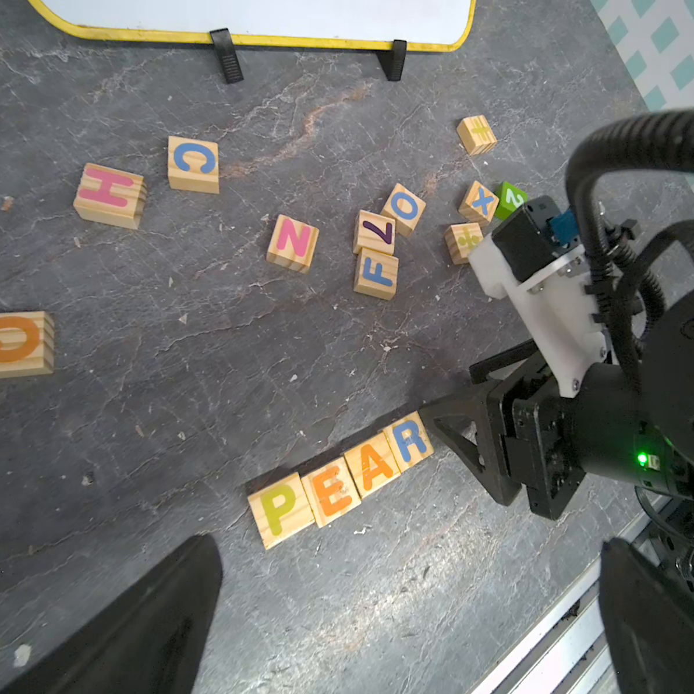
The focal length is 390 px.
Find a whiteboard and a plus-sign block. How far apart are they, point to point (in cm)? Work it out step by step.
Whiteboard: at (441, 30), depth ≈ 37.6 cm
Plus-sign block: at (475, 132), depth ≈ 38.2 cm
Gap across the image ≈ 9.6 cm
Depth gap = 38.2 - 37.6 = 0.6 cm
Distance = √(gap across the image² + depth gap²) = √(9.6² + 0.6²) = 9.6 cm
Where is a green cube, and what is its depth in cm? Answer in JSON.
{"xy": [506, 190], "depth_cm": 37.7}
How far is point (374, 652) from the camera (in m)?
0.240
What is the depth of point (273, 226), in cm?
28.9
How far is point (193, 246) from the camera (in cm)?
26.2
